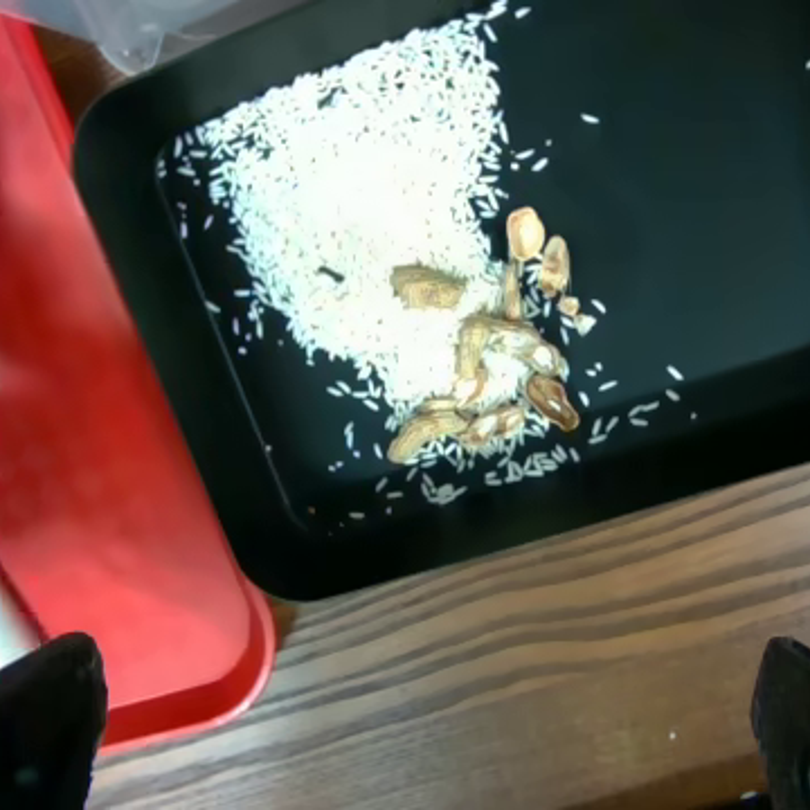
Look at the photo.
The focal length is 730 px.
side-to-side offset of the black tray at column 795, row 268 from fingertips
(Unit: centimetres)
About 12.9 centimetres right.
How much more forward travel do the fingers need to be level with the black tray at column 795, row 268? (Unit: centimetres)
18.2 centimetres.
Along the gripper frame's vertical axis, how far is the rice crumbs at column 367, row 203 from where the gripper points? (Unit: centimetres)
Move 2.7 centimetres up.
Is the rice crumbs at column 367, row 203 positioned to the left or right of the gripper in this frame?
Left, judging by the image.
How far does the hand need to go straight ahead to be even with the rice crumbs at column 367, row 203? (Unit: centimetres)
19.8 centimetres more.
